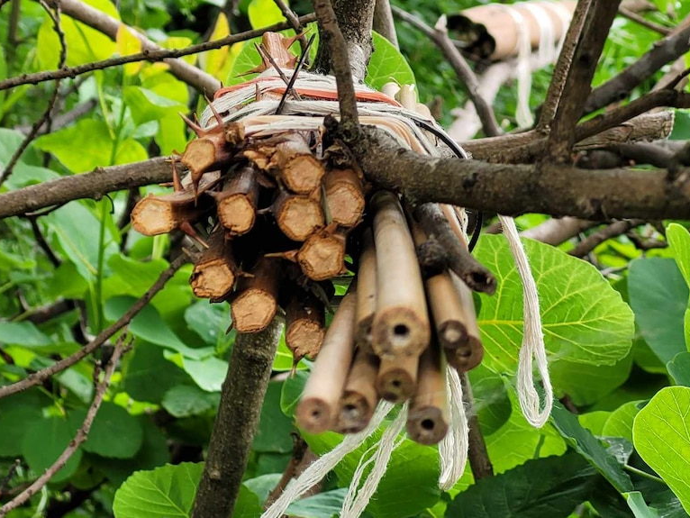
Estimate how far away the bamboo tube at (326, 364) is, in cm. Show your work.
Endpoints: (353, 290), (307, 432)
Real size: about 3.2 cm
Apparent size = sqrt((353 - 307)^2 + (432 - 290)^2) = 149 px
Focal length: about 2190 px
Distance from the camera = focal length * real size / apparent size = 2190 * 3.2 / 149 = 47.0 cm
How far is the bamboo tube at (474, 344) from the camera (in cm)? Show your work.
Endpoints: (463, 282), (459, 371)
Real size: about 1.9 cm
Apparent size = sqrt((463 - 459)^2 + (371 - 282)^2) = 89 px
Distance from the camera = focal length * real size / apparent size = 2190 * 1.9 / 89 = 46.8 cm
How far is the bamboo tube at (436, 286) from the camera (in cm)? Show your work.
Endpoints: (414, 222), (453, 350)
Real size: about 2.9 cm
Apparent size = sqrt((453 - 414)^2 + (350 - 222)^2) = 134 px
Distance from the camera = focal length * real size / apparent size = 2190 * 2.9 / 134 = 47.4 cm
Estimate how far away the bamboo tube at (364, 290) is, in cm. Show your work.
Endpoints: (366, 228), (366, 351)
Real size: about 2.7 cm
Apparent size = 351 - 228 = 123 px
Distance from the camera = focal length * real size / apparent size = 2190 * 2.7 / 123 = 48.1 cm
